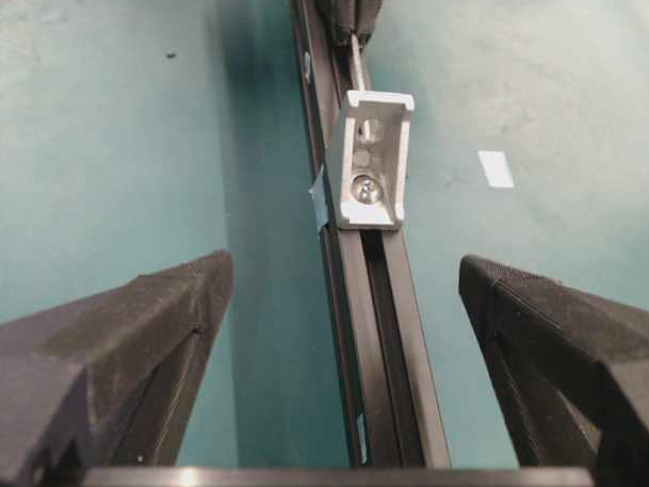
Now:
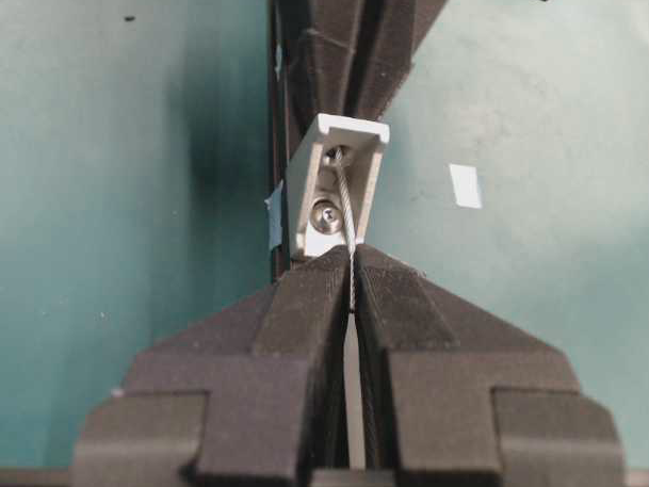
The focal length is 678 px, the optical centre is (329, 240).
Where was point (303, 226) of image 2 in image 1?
[345, 198]
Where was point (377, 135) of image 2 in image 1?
[403, 105]
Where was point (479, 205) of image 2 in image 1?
[511, 185]
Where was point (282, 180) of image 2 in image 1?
[323, 164]
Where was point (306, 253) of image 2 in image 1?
[350, 221]
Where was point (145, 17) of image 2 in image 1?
[185, 51]
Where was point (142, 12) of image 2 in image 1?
[180, 47]
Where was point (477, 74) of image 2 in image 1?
[495, 70]
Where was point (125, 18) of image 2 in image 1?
[167, 56]
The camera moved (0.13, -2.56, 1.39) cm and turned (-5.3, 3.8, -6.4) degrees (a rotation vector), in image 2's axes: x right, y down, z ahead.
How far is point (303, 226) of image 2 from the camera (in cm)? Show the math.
Match in image 1: (345, 198)
Lens distortion: small
Corrected for the turn = (345, 198) rotated by (5.3, -3.8, 6.4) degrees = (308, 134)
Parallax in y = 134 - 226 = -92 px
Pixels from centre = 134 - 240 = -106 px
Depth = (focal length × move down - pixels from centre × move ahead) / parallax = (678 × (-2.56) - (-106) × 1.39) / (-92) = (-1735.68 - (-147.34)) / (-92) = -1588.34 / (-92) = 17.3 cm
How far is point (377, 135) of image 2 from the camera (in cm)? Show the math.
Match in image 1: (403, 105)
Lens distortion: small
Corrected for the turn = (403, 105) rotated by (5.3, -3.8, 6.4) degrees = (377, 46)
Parallax in y = 46 - 135 = -89 px
Pixels from centre = 46 - 240 = -194 px
Depth = (focal length × move down - pixels from centre × move ahead) / parallax = (678 × (-2.56) - (-194) × 1.39) / (-89) = (-1735.68 - (-269.66)) / (-89) = -1466.02 / (-89) = 16.5 cm
